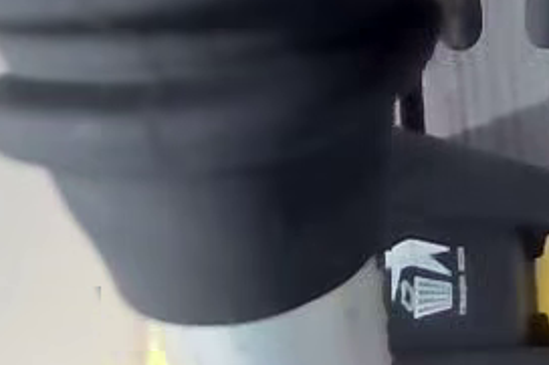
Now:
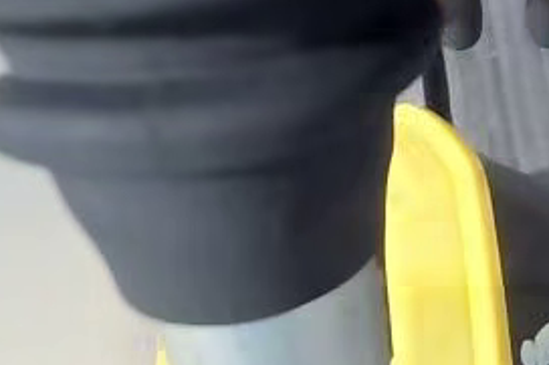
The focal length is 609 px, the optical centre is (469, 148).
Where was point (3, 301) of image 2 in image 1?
[54, 222]
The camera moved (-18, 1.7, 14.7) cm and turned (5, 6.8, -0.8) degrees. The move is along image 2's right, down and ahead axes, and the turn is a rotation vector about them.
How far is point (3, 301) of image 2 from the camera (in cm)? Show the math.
In image 1: (54, 222)
Lens distortion: small
Corrected for the turn = (54, 222) rotated by (-5, -6.8, 0.8) degrees = (-71, 280)
Disparity in x = -71 - 3 = -74 px
Pixels from centre = -71 - 469 = -540 px
Depth = (focal length × move right - pixels from centre × move ahead) / disparity = (609 × (-18) - (-540) × 14.7) / (-74) = (-10962 - (-7938)) / (-74) = -3024 / (-74) = 40.9 cm
